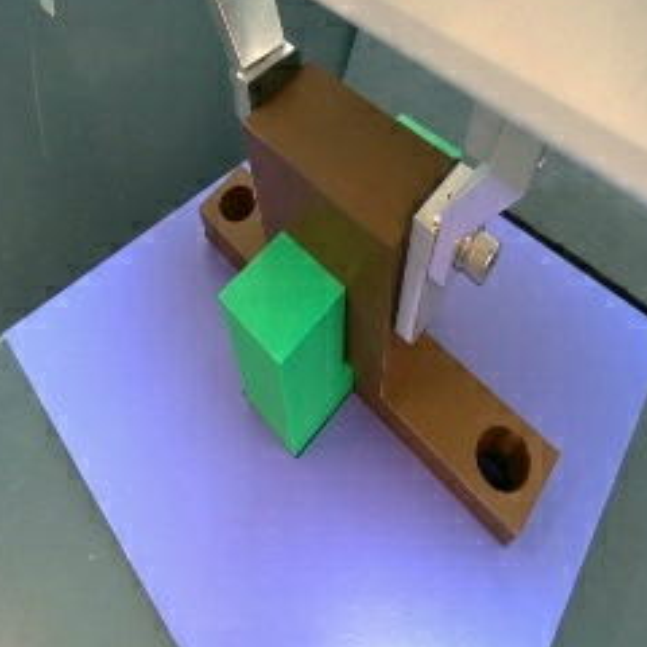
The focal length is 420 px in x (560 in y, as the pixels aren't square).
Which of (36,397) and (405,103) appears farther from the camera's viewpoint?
(405,103)

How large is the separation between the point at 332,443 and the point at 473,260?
87 millimetres

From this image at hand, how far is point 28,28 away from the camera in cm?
22.8

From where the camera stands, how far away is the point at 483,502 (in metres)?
0.15

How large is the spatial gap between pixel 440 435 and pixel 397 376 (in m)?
0.02

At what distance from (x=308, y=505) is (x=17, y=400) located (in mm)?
185

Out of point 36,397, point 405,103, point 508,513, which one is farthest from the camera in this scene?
point 405,103

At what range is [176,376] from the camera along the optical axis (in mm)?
186

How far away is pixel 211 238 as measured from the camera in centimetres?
22.2

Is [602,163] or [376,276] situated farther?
[376,276]

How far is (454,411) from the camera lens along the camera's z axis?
16.7 cm

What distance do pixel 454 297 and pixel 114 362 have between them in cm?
16.5

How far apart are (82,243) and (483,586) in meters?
0.28

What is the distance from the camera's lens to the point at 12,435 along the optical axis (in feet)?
0.74

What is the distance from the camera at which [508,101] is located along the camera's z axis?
7.0 cm

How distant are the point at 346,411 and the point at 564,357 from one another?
0.354 ft

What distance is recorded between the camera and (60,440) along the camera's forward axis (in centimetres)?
22.4

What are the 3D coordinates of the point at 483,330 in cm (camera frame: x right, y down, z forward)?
(7.9, 0.2, 20.6)

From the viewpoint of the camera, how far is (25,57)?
230 mm

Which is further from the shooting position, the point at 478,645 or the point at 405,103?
the point at 405,103

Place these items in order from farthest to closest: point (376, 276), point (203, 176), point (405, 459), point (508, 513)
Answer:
point (203, 176), point (405, 459), point (508, 513), point (376, 276)

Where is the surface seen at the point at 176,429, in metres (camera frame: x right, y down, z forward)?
(-0.061, 0.033, 0.173)

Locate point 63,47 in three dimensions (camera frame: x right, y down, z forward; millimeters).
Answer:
(-151, -121, 241)
